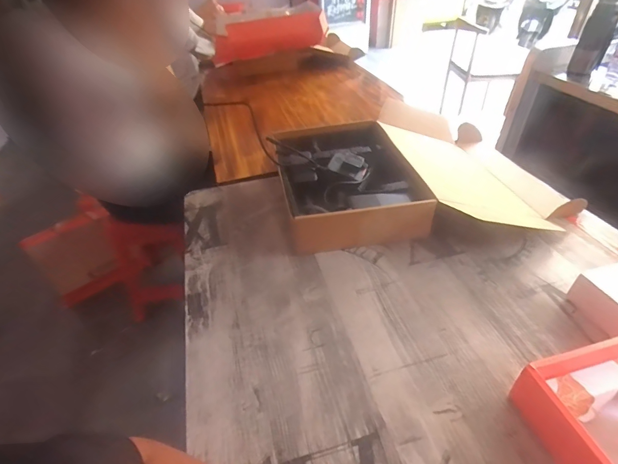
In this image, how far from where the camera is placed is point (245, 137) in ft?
3.43

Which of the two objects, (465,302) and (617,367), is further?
(465,302)

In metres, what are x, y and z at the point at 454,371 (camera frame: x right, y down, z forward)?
(0.192, 0.184, 0.471)

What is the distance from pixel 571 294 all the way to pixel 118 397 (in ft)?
4.72

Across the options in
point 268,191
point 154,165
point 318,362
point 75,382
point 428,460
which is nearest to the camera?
point 428,460

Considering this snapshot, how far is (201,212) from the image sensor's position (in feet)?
2.56

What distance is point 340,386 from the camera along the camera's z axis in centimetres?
46.5

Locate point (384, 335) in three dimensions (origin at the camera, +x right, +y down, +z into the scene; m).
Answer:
(0.109, 0.150, 0.519)

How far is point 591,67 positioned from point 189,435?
56.65 inches

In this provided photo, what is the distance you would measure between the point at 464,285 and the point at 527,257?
0.481ft

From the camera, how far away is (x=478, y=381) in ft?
1.51

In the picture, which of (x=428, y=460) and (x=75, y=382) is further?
(x=75, y=382)

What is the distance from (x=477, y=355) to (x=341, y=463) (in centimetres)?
23.1

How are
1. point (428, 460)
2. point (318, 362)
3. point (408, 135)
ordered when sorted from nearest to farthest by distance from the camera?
1. point (428, 460)
2. point (318, 362)
3. point (408, 135)

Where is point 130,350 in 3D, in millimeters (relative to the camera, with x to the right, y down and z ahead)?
(-698, 461, 1395)

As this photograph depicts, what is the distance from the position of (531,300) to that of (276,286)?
40.9cm

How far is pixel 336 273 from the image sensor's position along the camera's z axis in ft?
2.00

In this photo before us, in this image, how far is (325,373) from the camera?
481 mm

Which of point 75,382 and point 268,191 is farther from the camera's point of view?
point 75,382

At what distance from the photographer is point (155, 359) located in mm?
1324

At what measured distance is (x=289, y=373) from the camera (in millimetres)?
481

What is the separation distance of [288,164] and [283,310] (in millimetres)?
364

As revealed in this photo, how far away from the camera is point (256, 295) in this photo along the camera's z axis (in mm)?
591
